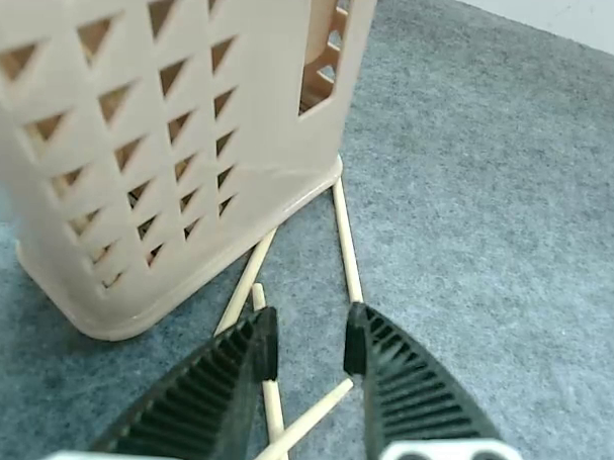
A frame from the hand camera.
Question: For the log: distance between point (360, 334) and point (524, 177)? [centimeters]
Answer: Looks like 21.8 cm.

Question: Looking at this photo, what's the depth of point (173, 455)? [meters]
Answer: Point (173, 455) sits about 0.076 m away.

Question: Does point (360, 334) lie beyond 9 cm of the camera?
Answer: Yes

